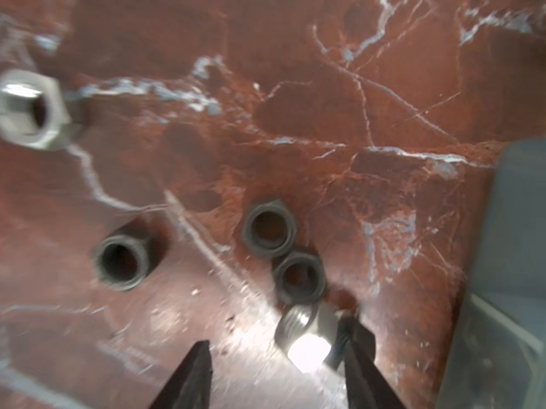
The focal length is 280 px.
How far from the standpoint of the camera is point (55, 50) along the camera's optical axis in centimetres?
10.6

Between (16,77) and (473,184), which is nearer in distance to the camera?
(16,77)

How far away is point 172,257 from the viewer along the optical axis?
121mm

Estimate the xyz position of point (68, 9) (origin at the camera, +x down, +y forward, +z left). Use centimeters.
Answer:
(-6.6, 10.3, 7.4)

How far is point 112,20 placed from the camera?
0.104 meters

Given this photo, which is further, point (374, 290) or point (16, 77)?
point (374, 290)

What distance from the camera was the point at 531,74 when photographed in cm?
10.9

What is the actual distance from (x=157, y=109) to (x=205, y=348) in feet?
0.274

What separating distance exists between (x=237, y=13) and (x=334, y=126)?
0.177 ft

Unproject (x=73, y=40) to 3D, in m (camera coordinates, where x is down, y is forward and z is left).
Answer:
(-0.057, 0.105, 0.074)

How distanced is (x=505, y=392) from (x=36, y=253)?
18.4 centimetres

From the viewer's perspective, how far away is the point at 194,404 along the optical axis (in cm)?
7.9

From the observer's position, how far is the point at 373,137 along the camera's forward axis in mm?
113

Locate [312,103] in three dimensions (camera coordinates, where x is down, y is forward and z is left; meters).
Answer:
(-0.037, 0.110, -0.016)

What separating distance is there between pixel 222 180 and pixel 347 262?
2.49 inches

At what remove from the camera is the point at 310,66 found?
108mm

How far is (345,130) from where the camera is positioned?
113mm

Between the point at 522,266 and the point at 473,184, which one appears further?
the point at 473,184

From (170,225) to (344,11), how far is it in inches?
4.10

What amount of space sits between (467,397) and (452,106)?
112mm

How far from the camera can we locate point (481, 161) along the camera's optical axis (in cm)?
11.6
